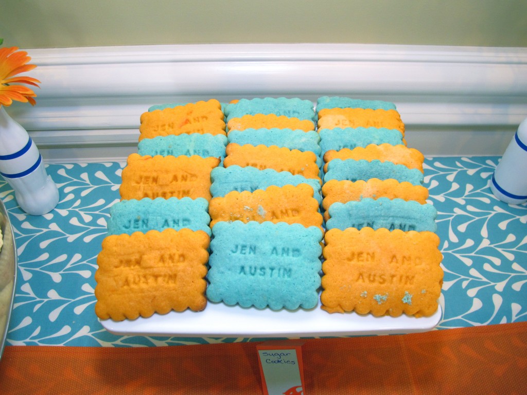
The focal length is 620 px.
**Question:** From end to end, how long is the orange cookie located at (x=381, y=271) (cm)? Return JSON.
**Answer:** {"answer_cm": 7.7}

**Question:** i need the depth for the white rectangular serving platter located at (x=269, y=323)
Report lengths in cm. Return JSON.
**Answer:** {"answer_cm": 38.4}

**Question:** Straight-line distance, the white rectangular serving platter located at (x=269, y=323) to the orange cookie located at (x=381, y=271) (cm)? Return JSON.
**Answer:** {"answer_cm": 7.9}

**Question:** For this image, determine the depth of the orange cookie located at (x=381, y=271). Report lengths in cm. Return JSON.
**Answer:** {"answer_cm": 39.4}

